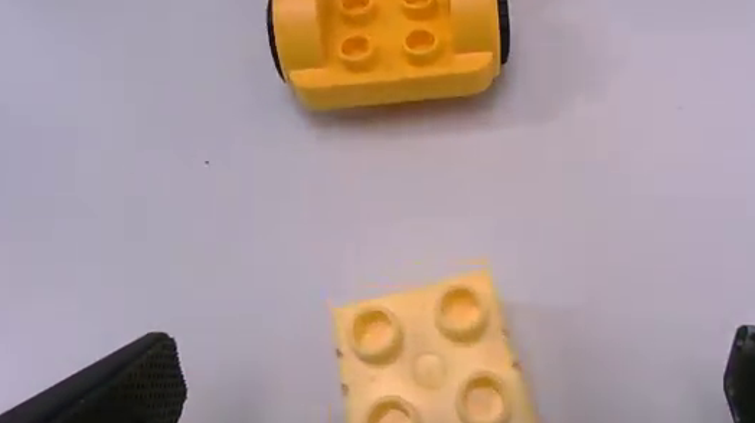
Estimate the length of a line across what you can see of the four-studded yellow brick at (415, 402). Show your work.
Physical size ≈ 3.1 cm
Opposite edges: (345, 417), (523, 379)
Size in the image = √((523 − 345)² + (417 − 379)²) = 182 px
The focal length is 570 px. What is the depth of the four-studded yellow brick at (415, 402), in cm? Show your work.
Depth = focal length × physical size / size in the image = 570 × 3.1 / 182 = 9.7 cm
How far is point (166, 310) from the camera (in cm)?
13.1
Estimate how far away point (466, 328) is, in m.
0.102
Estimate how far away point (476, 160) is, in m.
0.148
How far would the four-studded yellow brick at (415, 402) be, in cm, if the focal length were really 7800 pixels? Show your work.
Depth = focal length × physical size / size in the image = 7800 × 3.1 / 182 = 132.9 cm
